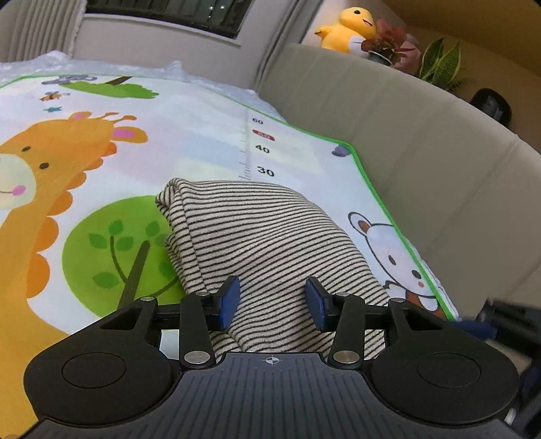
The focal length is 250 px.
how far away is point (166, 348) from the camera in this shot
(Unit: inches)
5.6
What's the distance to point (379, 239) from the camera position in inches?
15.5
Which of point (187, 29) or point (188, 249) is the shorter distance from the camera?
point (188, 249)
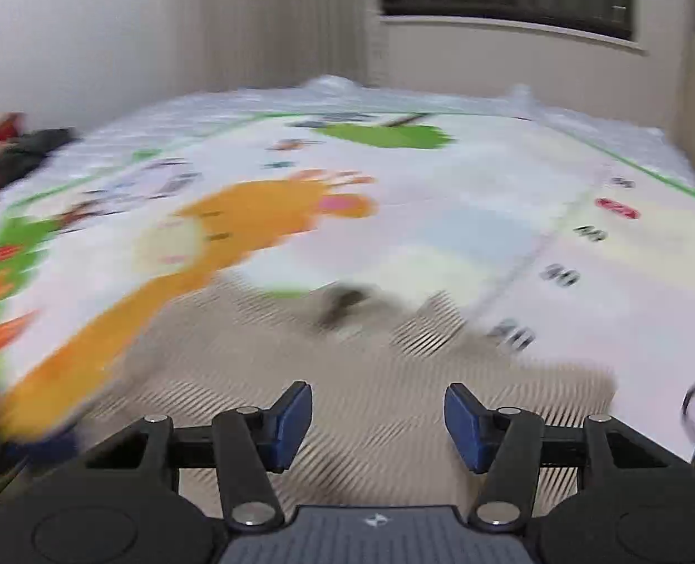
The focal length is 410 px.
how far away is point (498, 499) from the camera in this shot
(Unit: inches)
2.2
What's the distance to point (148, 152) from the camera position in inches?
31.2
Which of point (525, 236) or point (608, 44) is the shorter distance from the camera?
point (525, 236)
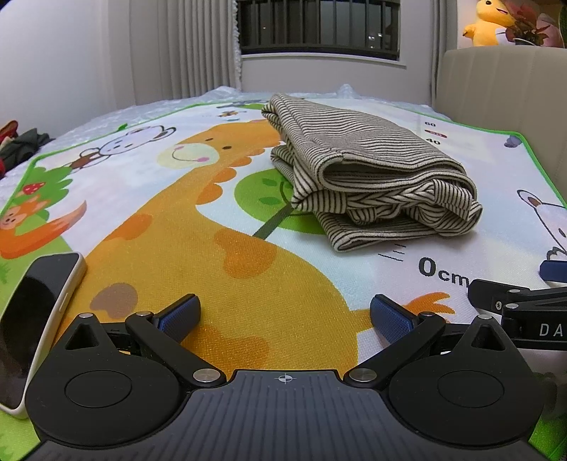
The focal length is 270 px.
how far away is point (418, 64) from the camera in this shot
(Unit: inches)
57.8
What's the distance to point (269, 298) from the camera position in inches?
6.2
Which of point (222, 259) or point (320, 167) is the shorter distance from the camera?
point (320, 167)
